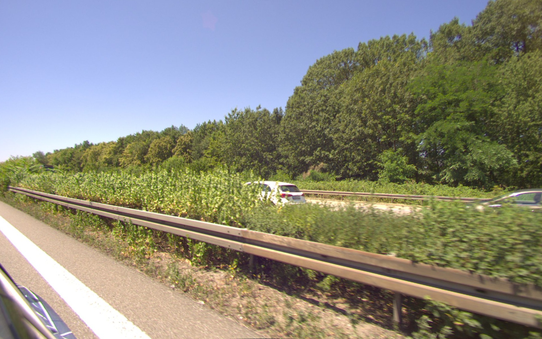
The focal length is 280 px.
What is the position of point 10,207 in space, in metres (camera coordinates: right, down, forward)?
(-11.62, 1.70, 12.78)

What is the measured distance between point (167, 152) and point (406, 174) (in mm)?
62150

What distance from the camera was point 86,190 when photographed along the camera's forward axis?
735 centimetres

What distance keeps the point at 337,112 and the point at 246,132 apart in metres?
13.4

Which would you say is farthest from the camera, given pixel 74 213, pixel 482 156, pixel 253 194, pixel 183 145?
pixel 183 145

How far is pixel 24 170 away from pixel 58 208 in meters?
11.1

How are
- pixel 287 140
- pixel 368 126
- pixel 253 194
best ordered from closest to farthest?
pixel 253 194 < pixel 368 126 < pixel 287 140

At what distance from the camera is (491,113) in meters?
23.3

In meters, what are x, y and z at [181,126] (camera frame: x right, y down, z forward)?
(-23.94, -11.45, 78.56)

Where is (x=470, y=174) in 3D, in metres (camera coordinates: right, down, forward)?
(15.81, 0.44, 21.85)

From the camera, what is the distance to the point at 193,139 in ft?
222

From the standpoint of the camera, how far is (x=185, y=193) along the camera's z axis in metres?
5.81

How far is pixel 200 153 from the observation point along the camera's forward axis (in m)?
64.5

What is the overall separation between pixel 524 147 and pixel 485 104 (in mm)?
4170

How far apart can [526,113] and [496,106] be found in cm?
222

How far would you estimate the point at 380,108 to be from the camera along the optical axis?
30.1m

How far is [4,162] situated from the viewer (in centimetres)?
1890

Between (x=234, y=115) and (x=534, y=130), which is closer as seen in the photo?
(x=534, y=130)

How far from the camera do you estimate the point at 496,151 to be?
69.3 ft

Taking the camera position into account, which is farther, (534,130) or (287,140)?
(287,140)

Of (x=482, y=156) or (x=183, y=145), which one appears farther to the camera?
(x=183, y=145)

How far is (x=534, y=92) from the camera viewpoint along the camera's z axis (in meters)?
21.1

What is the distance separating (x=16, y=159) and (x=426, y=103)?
36.1 m
